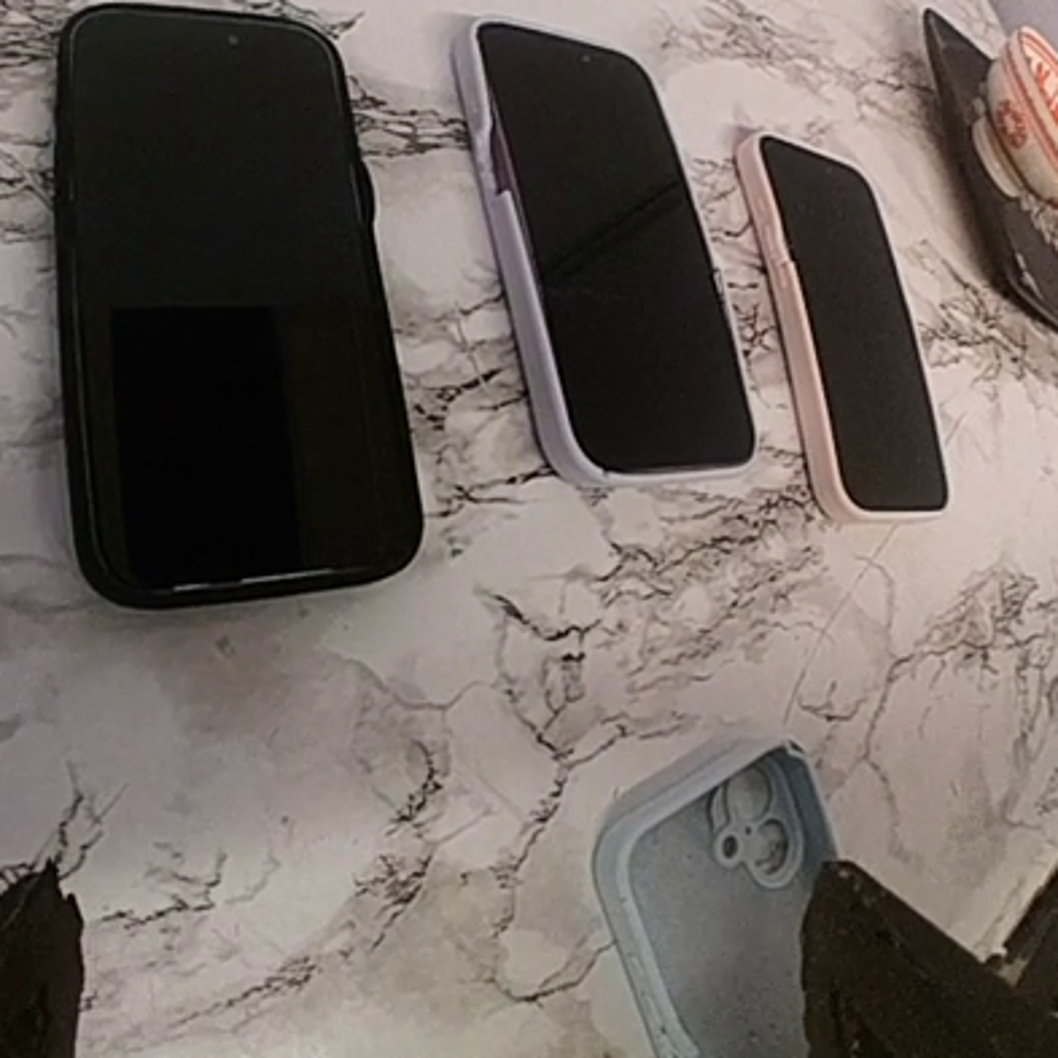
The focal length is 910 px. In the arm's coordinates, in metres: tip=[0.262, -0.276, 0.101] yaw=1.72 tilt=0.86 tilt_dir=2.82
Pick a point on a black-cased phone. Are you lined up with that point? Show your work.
Black-cased phone: at (232, 386)
Where the gripper would land if lowered vertically: (229, 846)
Gap right in the picture ~ -0.006 m
Gap up in the picture ~ 0.097 m
Picture right, in the arm's axes = (cos(yaw), sin(yaw)) = (cos(1.72), sin(1.72)) = (-0.149, 0.989)
Picture up, in the arm's axes = (-sin(yaw), cos(yaw)) = (-0.989, -0.149)
Move = gap right * picture right + gap up * picture up = -0.006 * (-0.149, 0.989) + 0.097 * (-0.989, -0.149) = (-0.095, -0.020) m
Target = tip + move = (0.262, -0.276) + (-0.095, -0.020) = (0.167, -0.296) m
Distance to move = sqrt((-0.095)**2 + (-0.020)**2) = 0.097 m
Lined up (within 0.02 m)? 0.097 >= 0.02, so no
